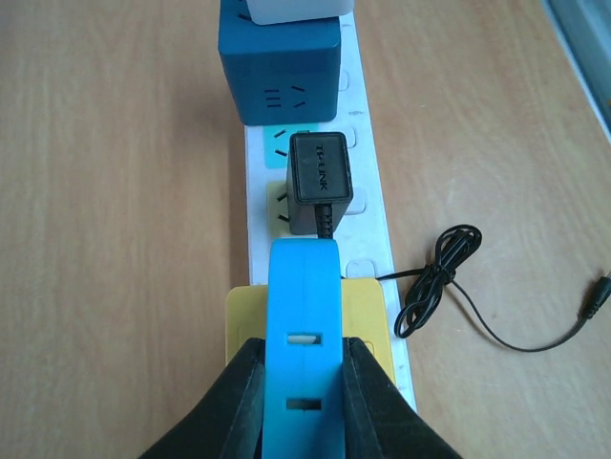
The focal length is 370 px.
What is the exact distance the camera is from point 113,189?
0.835 feet

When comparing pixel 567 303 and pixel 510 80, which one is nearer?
pixel 567 303

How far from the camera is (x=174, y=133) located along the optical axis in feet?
0.88

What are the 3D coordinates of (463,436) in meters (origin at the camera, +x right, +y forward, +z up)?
(0.087, 0.199, -0.113)

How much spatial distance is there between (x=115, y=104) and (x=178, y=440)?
0.927ft

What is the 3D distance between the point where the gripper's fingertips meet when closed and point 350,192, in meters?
0.08

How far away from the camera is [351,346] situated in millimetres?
87

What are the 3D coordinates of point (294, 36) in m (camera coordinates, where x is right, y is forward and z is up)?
(-0.004, 0.171, 0.087)

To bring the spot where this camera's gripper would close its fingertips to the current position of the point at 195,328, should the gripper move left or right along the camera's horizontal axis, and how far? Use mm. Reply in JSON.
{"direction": "left", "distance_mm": 65}

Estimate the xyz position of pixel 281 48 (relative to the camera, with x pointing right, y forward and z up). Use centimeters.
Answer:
(-1.0, 17.0, 8.2)

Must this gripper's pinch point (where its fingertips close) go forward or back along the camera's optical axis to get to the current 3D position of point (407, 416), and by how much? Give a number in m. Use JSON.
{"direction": "back", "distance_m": 0.036}

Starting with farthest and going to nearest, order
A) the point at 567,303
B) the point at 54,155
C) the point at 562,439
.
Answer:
the point at 54,155, the point at 567,303, the point at 562,439

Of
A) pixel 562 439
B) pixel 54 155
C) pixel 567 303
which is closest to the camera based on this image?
pixel 562 439

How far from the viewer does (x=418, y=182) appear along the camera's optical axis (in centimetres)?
24.7

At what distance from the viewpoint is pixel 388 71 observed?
0.908ft

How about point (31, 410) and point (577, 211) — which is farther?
point (577, 211)

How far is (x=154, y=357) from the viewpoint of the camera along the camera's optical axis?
21.9 cm

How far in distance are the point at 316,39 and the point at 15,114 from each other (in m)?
0.25

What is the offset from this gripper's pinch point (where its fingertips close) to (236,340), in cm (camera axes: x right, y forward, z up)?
(-2.3, 3.0, -0.4)

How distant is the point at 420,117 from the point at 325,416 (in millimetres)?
234

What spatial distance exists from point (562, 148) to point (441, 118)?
8.3 cm

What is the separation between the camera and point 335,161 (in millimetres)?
164

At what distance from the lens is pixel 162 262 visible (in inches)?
9.32

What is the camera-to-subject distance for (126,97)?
0.915 ft

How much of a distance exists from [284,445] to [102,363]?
0.19 m

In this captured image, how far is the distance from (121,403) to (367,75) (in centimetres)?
26.9

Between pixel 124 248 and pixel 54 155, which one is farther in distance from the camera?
pixel 54 155
